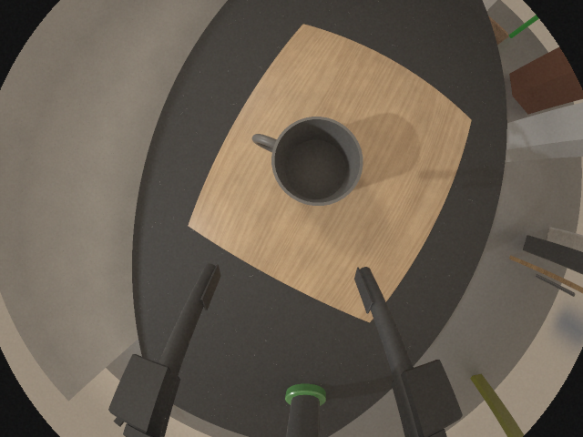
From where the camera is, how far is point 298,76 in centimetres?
24.3

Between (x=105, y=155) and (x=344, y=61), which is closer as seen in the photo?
(x=344, y=61)

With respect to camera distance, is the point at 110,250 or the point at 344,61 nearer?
the point at 344,61

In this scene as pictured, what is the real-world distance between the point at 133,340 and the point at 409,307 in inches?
42.80

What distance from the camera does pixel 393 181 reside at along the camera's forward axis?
25.0cm

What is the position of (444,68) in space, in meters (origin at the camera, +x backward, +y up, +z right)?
(-0.209, 0.274, 0.279)

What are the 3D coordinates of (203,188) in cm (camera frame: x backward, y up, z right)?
(-28.0, 4.7, -13.4)

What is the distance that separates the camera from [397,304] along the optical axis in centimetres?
27.6

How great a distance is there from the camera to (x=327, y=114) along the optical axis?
0.247m

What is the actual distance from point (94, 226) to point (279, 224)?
1.795 ft

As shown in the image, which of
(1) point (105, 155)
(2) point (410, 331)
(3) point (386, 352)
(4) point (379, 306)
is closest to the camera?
(3) point (386, 352)

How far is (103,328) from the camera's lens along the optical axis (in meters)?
0.411

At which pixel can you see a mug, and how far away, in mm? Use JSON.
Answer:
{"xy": [314, 160], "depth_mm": 255}

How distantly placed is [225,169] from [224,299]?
214mm

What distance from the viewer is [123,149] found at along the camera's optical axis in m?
0.395

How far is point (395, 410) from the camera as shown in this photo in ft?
4.143

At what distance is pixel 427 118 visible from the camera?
22.9 centimetres

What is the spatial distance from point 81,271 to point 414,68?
3.008 feet
